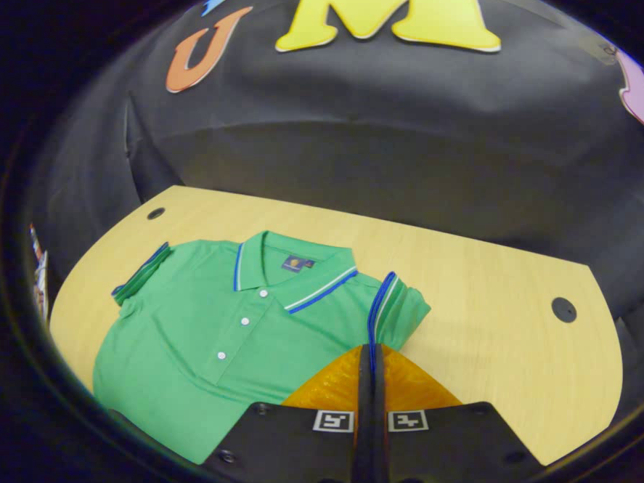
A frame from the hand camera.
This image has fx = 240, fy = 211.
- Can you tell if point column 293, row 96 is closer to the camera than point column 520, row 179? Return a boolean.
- false
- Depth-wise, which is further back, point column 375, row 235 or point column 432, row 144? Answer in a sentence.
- Comparing point column 375, row 235 with point column 432, row 144, the object at greater depth is point column 375, row 235.
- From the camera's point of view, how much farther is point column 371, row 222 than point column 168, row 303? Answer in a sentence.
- The range offset of point column 371, row 222 beyond point column 168, row 303 is 131 millimetres.
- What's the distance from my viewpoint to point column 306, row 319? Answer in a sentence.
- From the viewpoint of this photo, point column 306, row 319 is 234 millimetres away.
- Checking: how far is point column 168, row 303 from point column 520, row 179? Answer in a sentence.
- As the crow flies, point column 168, row 303 to point column 520, row 179 is 515 millimetres.
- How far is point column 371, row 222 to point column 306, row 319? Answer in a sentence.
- Measured in 3D, the distance from point column 371, row 222 to point column 306, row 319 is 222 millimetres.
